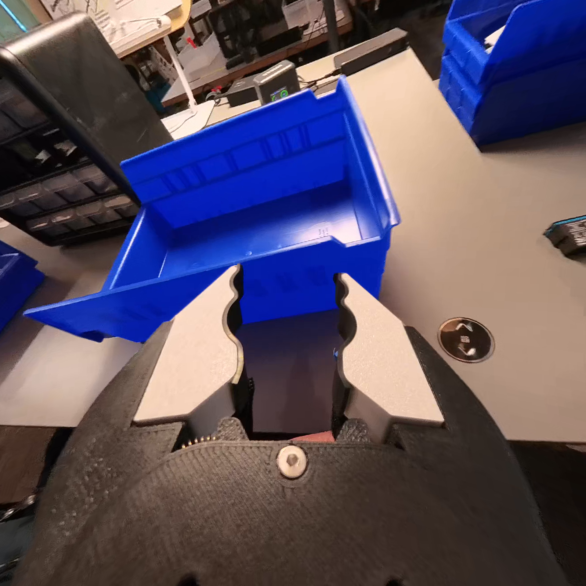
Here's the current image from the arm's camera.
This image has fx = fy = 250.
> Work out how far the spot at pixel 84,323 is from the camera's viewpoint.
212 millimeters
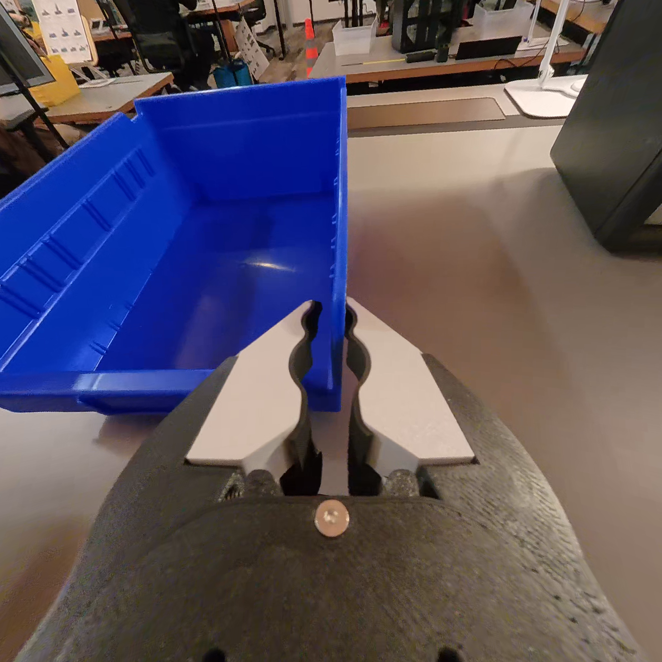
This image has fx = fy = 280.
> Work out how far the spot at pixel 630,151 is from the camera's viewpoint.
208 millimeters
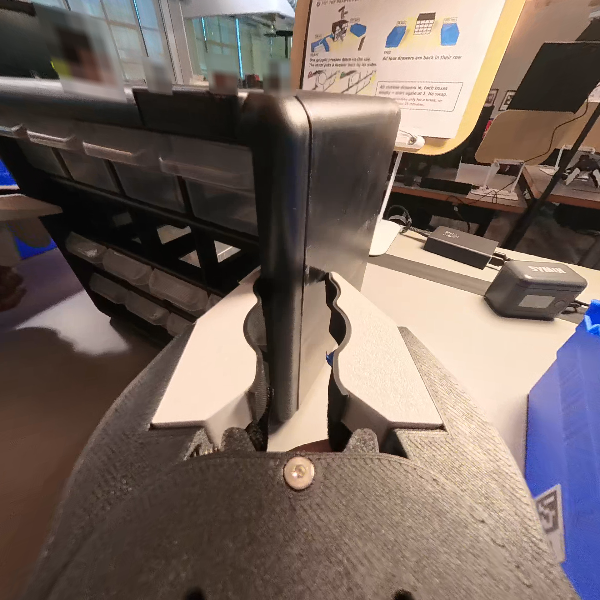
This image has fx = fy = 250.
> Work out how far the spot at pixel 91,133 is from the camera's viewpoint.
134 millimeters
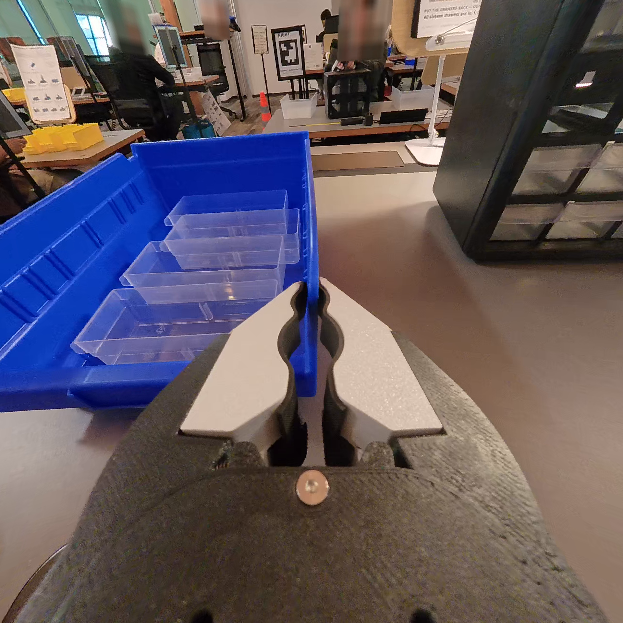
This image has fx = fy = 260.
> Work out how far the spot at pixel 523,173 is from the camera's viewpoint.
223 millimeters
